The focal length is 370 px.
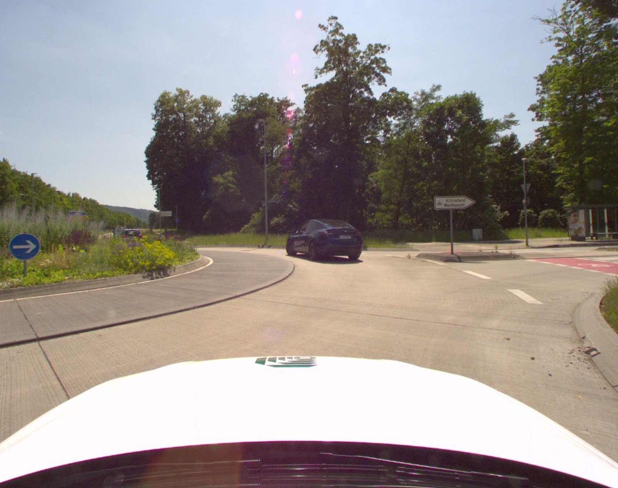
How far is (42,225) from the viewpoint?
1091cm

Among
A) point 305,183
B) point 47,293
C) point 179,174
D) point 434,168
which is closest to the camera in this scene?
point 47,293

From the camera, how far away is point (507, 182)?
1829 inches

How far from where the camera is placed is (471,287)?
8871 mm

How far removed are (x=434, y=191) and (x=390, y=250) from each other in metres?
14.4

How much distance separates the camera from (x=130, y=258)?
9.45 meters

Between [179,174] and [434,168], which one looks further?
[179,174]

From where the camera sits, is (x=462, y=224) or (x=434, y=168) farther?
(x=462, y=224)

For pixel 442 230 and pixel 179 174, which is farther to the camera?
pixel 179 174

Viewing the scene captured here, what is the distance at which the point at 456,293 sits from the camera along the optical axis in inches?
321

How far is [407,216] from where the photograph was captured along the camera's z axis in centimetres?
3368

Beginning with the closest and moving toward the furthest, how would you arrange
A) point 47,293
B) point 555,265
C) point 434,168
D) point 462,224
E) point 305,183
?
point 47,293 < point 555,265 < point 434,168 < point 462,224 < point 305,183

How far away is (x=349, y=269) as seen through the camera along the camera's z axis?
11.7 metres

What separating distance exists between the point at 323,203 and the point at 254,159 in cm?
2464

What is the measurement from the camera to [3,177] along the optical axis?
54.9 m

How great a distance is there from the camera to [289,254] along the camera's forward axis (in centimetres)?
1717

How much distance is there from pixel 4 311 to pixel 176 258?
4594mm

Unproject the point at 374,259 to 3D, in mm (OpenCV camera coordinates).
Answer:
(2450, 560, 14632)

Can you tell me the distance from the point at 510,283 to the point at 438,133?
25.6 metres

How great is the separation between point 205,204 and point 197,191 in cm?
225

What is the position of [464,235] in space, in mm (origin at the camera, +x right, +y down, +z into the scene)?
(11527, -694, 28914)

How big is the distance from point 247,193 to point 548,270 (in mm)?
47163

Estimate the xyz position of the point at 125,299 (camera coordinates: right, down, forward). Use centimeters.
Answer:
(-342, 101, 672)
